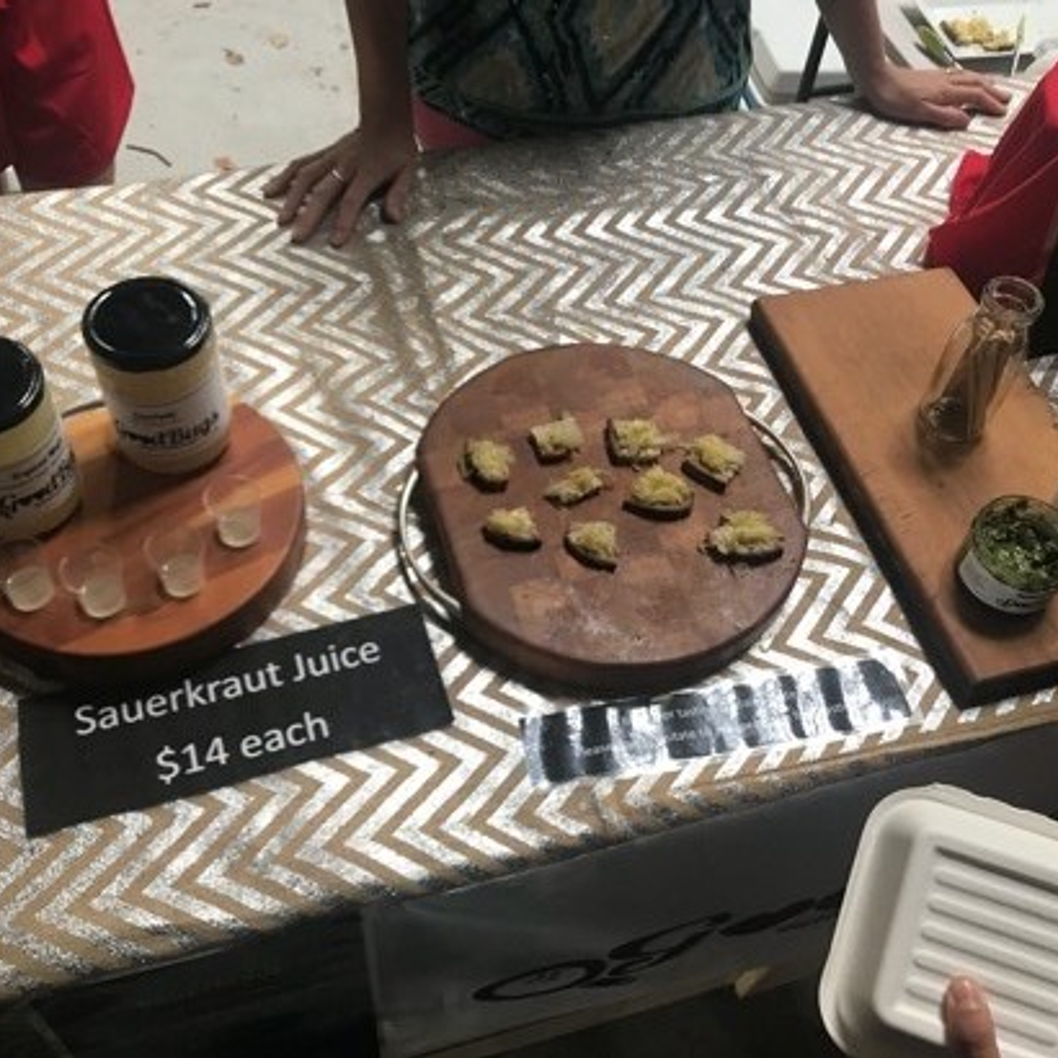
Measured along its longest side, the black menu sign @ [228, 721] is about 27 cm.
The width across the second glass jar with black lid @ [158, 372] works out to 7 cm.
The estimate for the length of the second glass jar with black lid @ [158, 372] is 12 cm.
